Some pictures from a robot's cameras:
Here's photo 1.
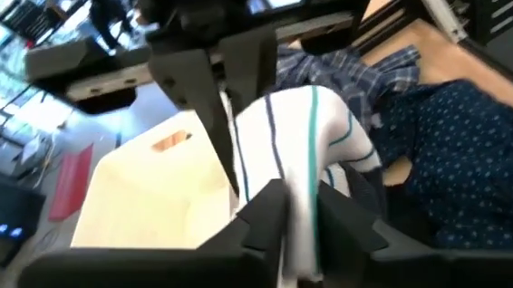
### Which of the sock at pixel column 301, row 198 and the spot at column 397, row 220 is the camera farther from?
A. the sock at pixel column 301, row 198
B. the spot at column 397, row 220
B

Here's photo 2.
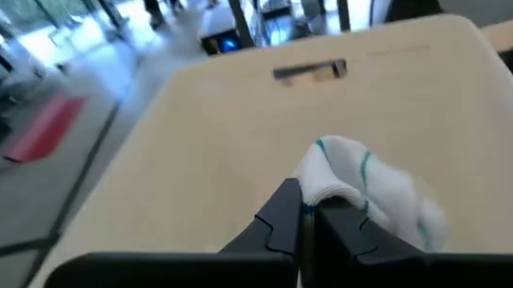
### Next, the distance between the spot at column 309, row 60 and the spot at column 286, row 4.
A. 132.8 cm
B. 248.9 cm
B

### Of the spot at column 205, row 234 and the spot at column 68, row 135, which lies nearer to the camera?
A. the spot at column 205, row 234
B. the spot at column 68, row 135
A

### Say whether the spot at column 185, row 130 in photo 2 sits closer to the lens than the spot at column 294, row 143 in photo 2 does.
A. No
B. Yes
B

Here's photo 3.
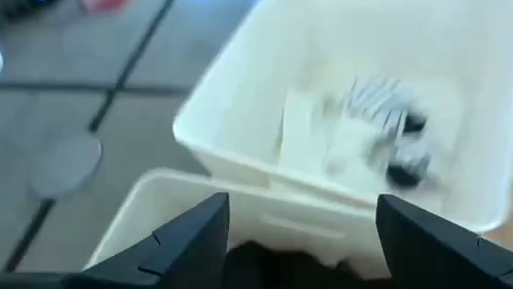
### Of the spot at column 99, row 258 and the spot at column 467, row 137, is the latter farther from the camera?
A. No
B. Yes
B

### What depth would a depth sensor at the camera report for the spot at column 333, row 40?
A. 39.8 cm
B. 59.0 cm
B

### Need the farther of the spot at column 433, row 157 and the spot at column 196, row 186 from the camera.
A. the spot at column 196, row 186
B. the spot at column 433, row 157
B

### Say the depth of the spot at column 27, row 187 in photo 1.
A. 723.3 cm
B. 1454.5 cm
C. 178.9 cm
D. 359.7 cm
D

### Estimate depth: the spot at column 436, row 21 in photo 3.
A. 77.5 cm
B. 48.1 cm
B

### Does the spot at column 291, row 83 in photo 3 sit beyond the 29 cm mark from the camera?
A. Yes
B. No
A

